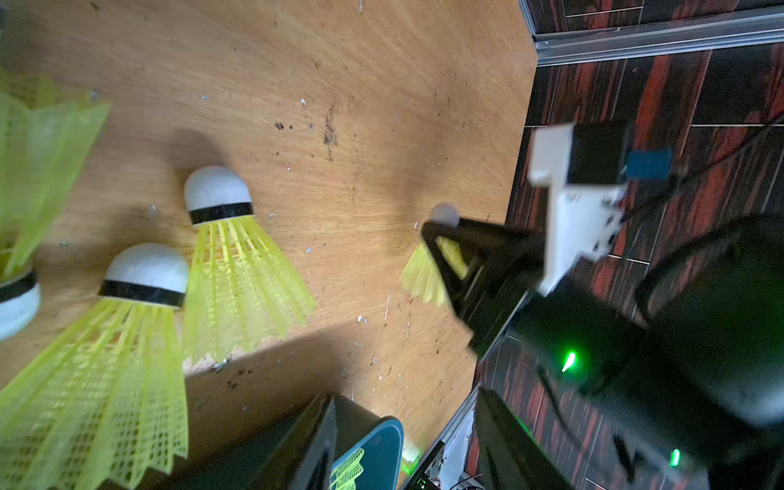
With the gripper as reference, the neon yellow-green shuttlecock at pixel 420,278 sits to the right.
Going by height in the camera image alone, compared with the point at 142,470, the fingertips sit higher.
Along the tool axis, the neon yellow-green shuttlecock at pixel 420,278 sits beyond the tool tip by 0.137 m.
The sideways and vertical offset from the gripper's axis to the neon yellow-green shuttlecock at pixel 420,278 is 0.020 m right and 0.042 m down.
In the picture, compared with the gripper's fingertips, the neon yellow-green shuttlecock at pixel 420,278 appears higher.
